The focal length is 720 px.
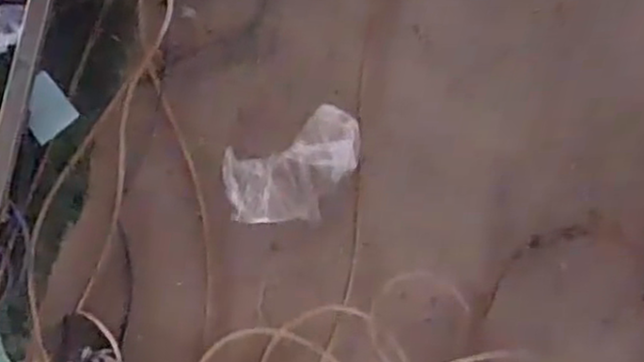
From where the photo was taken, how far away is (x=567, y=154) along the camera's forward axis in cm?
136.0

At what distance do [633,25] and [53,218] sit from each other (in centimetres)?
112.3

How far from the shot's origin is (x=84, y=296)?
1192 mm

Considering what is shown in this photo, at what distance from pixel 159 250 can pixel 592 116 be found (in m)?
0.820

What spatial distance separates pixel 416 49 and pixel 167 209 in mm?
547

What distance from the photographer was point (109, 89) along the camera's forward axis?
4.018 feet

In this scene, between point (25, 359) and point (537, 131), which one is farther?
point (537, 131)

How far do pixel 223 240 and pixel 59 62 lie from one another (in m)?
0.421

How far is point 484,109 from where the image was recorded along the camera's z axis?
4.517 ft

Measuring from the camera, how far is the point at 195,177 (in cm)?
123.7

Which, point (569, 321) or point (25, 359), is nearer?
point (25, 359)

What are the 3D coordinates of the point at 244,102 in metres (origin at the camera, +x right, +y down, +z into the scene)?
(-0.138, -0.140, 1.272)

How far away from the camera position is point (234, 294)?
4.041 feet

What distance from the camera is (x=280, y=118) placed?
128.8 cm

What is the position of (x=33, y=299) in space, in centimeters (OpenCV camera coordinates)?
(-49.4, 20.3, 117.1)

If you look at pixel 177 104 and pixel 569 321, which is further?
pixel 569 321

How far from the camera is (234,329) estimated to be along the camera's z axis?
1.219 meters

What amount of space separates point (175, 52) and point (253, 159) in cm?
23.2

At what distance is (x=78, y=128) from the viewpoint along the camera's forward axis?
120.5cm

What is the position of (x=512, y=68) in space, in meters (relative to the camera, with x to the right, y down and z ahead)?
(0.345, -0.206, 1.381)

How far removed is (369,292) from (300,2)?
0.538 metres
